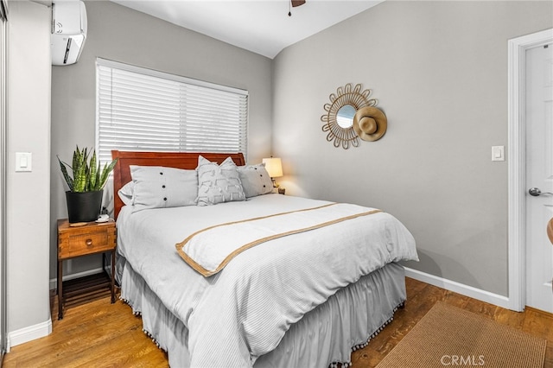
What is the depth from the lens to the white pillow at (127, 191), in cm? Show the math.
Opposite edges: (130, 180), (127, 205)
Real span across the line of sight: about 23.2 cm
Span in pixels = sqrt((130 - 127)^2 + (205 - 180)^2) = 25 px
Focal length: about 280 px
Distance = focal length * real span / span in pixels = 280 * 23.2 / 25 = 259.8 cm
